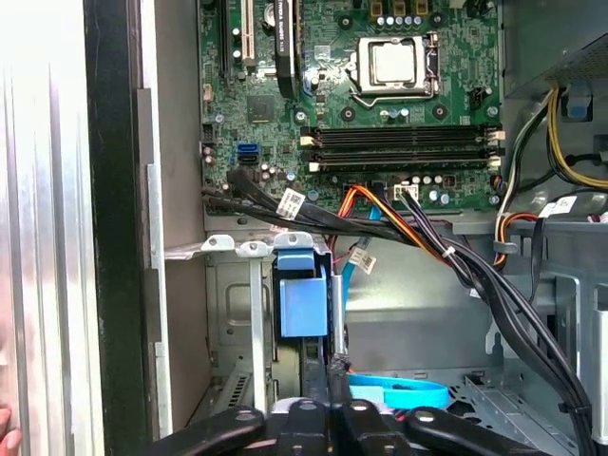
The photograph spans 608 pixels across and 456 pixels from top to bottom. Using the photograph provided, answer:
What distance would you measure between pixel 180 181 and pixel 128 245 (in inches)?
4.01

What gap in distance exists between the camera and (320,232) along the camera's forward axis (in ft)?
0.817

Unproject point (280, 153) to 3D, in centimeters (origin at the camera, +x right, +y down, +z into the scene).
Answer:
(-1.9, -6.4, 30.5)

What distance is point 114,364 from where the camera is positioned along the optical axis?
0.153 metres

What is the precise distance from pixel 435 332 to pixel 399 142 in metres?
0.166

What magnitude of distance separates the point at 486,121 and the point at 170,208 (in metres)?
0.255

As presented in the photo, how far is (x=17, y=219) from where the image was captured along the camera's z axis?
0.327 metres

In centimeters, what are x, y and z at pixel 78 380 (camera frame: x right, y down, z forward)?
(-20.3, 13.3, 33.3)

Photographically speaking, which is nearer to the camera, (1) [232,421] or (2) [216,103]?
(1) [232,421]

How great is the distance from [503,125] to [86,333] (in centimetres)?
40.3

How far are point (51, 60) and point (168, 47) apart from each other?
0.542 feet

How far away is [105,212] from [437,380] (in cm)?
29.2

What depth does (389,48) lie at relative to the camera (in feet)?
0.984

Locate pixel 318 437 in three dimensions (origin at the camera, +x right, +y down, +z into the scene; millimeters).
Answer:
(4, 51, 93)

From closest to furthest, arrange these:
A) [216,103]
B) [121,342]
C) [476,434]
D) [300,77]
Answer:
[476,434]
[121,342]
[300,77]
[216,103]

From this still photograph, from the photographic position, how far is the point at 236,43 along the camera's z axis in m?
0.298

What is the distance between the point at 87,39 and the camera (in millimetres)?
149

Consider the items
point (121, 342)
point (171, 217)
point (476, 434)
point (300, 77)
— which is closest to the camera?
point (476, 434)

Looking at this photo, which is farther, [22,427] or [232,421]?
[22,427]

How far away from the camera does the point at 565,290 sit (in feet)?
0.974

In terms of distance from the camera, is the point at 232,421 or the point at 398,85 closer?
the point at 232,421

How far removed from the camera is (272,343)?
0.176m

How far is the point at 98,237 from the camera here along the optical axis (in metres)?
0.151
